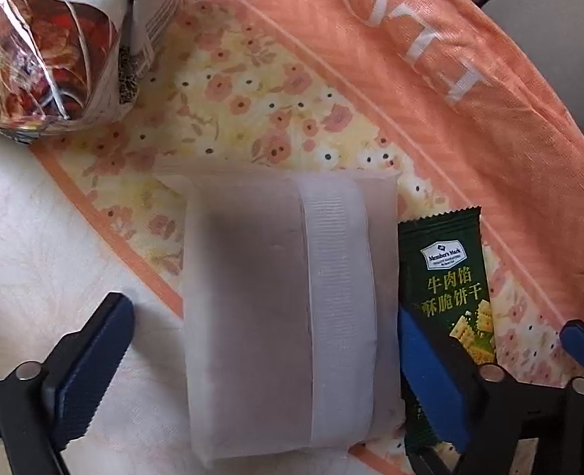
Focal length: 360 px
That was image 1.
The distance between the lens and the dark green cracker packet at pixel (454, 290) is twelve centimetres.
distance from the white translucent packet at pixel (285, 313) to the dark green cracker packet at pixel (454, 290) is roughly seven centimetres
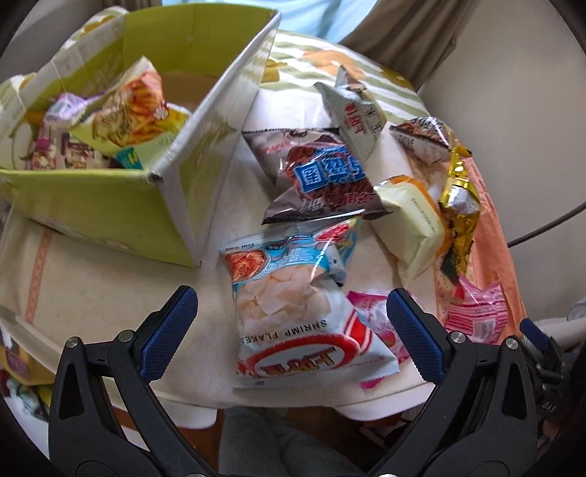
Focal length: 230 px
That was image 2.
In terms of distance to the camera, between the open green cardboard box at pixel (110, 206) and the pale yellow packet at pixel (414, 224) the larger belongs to the pale yellow packet.
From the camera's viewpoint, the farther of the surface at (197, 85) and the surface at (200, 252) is the surface at (197, 85).
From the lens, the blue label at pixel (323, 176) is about seventeen centimetres away.
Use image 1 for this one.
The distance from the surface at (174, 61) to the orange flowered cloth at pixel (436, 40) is ten centimetres.
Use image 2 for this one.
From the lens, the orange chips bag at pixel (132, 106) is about twelve centimetres away.
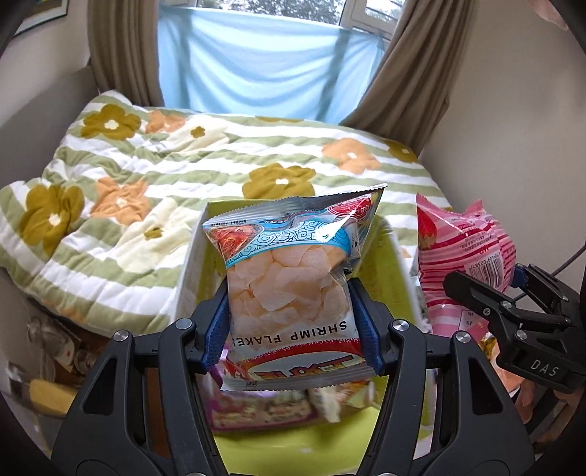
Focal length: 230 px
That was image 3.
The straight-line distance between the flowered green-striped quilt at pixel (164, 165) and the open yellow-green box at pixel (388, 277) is eighty-one centimetres.
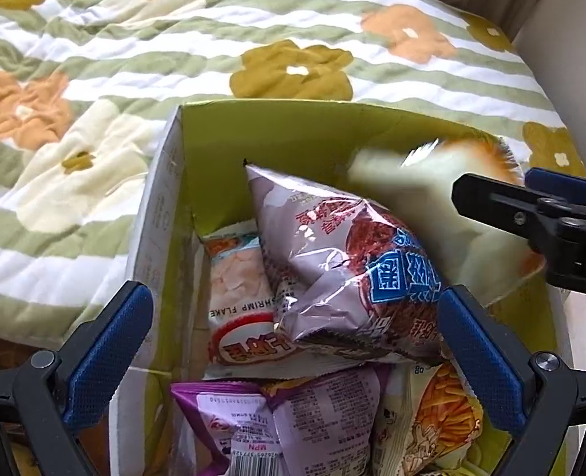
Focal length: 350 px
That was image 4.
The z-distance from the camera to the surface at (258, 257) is twenty-one centimetres.
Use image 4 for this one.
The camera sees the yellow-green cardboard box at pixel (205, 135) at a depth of twenty-two centimetres.
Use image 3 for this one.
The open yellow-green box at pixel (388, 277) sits twenty-eight centimetres from the camera.
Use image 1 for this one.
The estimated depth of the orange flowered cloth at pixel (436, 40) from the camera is eleven centimetres.
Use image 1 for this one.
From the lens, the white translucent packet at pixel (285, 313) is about nine centimetres away.
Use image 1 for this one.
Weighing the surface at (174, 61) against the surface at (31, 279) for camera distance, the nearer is the surface at (31, 279).
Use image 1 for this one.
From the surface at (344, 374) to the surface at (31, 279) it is eleven centimetres.
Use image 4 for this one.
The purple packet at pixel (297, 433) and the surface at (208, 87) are sixty-one centimetres apart.
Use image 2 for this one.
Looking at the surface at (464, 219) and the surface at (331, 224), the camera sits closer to the surface at (331, 224).
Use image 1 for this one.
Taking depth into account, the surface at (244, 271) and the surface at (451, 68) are ten centimetres apart.
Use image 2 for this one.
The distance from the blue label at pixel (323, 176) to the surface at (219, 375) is seventeen centimetres.
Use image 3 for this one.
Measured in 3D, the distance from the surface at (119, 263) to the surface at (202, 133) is sixty-four centimetres.
